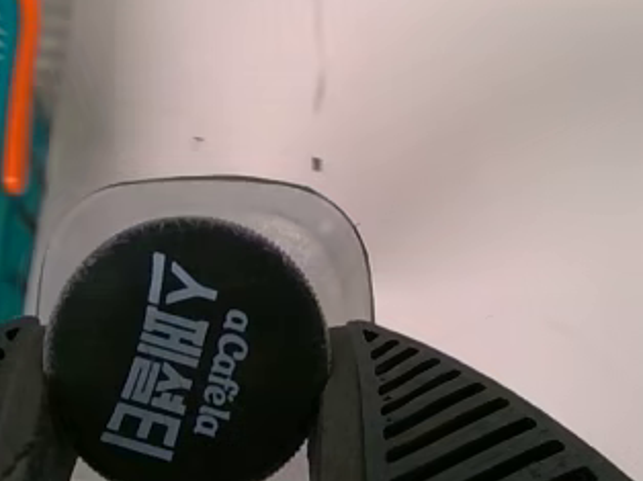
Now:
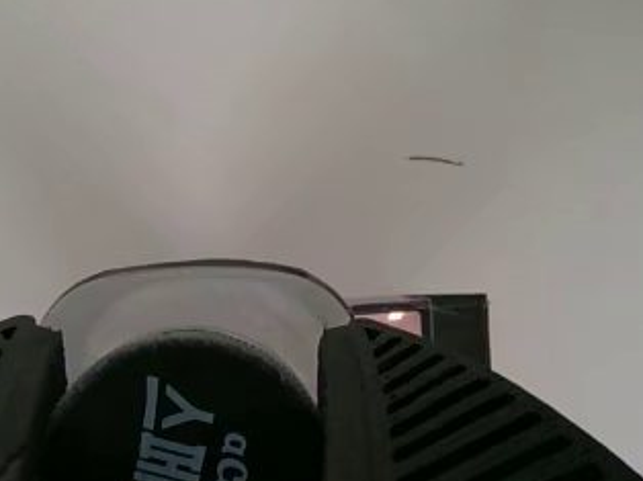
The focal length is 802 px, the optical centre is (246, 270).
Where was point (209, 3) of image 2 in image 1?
[622, 254]
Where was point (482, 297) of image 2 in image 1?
out of view
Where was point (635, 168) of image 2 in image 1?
out of view
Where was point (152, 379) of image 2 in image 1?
moved
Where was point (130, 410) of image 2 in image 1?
moved
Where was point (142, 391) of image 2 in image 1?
moved
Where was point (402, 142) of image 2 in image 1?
out of view
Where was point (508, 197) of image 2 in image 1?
out of view
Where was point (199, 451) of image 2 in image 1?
moved
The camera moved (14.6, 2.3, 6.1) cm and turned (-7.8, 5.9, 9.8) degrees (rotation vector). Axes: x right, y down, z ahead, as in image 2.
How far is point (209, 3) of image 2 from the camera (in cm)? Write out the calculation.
In image 1: (622, 254)
Lens distortion: small
With the camera's turn undone = (622, 254) rotated by (7.8, -5.9, -9.8) degrees = (514, 91)
Disparity in x = 514 - 209 = 305 px
Pixels from centre = 514 - 246 = 268 px
Depth = (focal length × move right - pixels from centre × move ahead) / disparity = (802 × 14.6 - 268 × 6.1) / 305 = (11709.2 - 1634.8) / 305 = 10074.4 / 305 = 33.0 cm
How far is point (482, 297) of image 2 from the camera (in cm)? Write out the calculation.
In image 1: out of view, so can't triangulate
Depth by eye ≈ 33.4 cm
